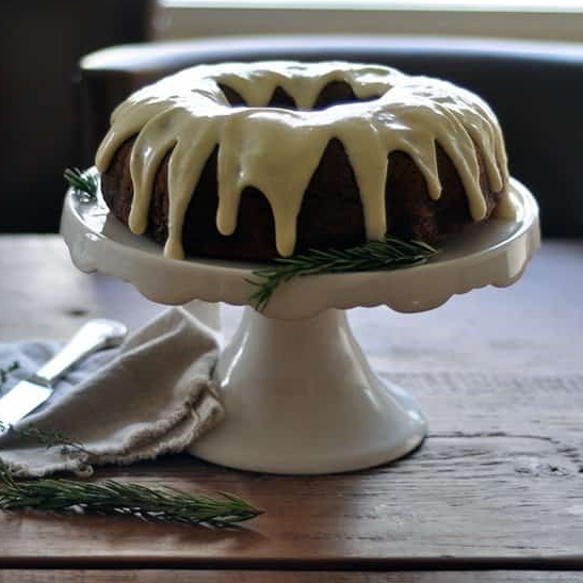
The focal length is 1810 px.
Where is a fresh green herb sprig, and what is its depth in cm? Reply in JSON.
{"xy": [116, 500], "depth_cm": 102.4}
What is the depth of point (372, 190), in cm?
102.6
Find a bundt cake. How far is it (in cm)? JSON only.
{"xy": [301, 160], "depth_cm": 102.1}
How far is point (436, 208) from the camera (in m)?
1.06
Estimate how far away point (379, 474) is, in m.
1.08
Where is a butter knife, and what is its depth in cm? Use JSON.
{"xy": [33, 389], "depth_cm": 115.9}
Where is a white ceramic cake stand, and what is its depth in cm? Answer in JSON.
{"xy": [305, 340], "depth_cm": 113.0}
